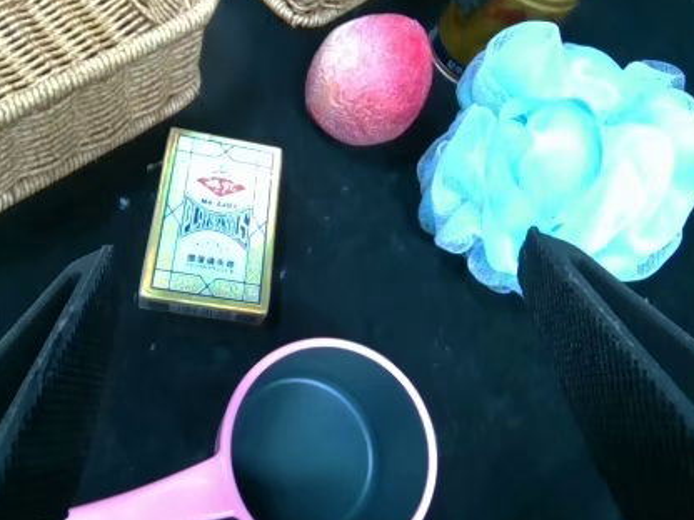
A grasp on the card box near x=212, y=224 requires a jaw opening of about 6.0 cm.
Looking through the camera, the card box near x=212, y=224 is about 26.6 cm away.
